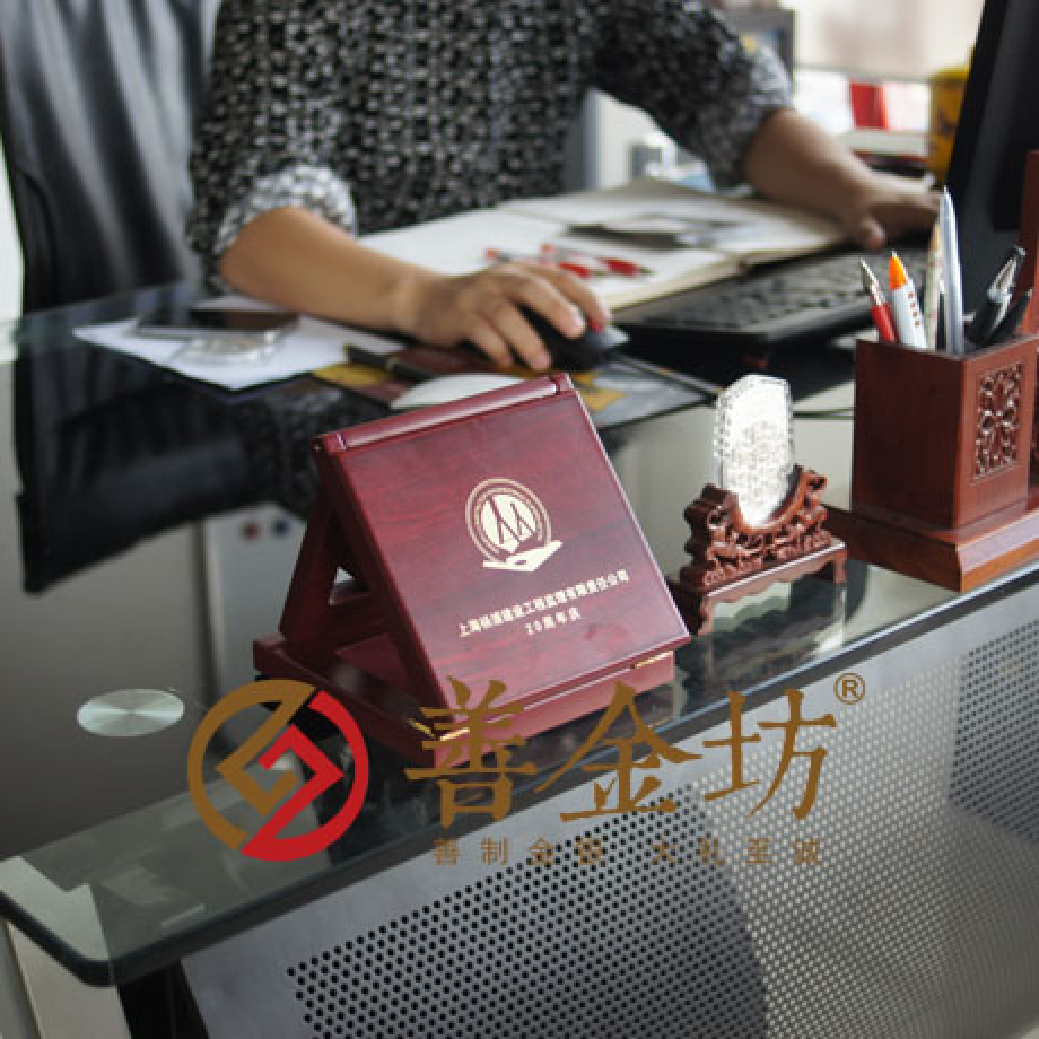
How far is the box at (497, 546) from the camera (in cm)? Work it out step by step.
Edges: (254, 657), (652, 551)
Physical size across the line of sight ≈ 15.9 cm
Apparent size = √((652 - 254)² + (657 - 551)²) = 412 px
Focal length ≈ 1800 px
Depth = focal length × physical size / apparent size = 1800 × 15.9 / 412 = 69.5 cm
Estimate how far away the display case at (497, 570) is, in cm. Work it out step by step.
Edges: (254, 659), (651, 548)
Physical size across the line of sight ≈ 15.9 cm
Apparent size = √((651 - 254)² + (659 - 548)²) = 412 px
Depth = focal length × physical size / apparent size = 1800 × 15.9 / 412 = 69.5 cm
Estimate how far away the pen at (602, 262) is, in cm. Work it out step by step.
Edges: (540, 251), (652, 273)
Physical size across the line of sight ≈ 10.6 cm
Apparent size = √((652 - 540)² + (273 - 251)²) = 114 px
Depth = focal length × physical size / apparent size = 1800 × 10.6 / 114 = 167.4 cm
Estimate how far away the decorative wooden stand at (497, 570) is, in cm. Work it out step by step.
Edges: (254, 658), (652, 550)
Physical size across the line of sight ≈ 15.9 cm
Apparent size = √((652 - 254)² + (658 - 550)²) = 412 px
Depth = focal length × physical size / apparent size = 1800 × 15.9 / 412 = 69.5 cm
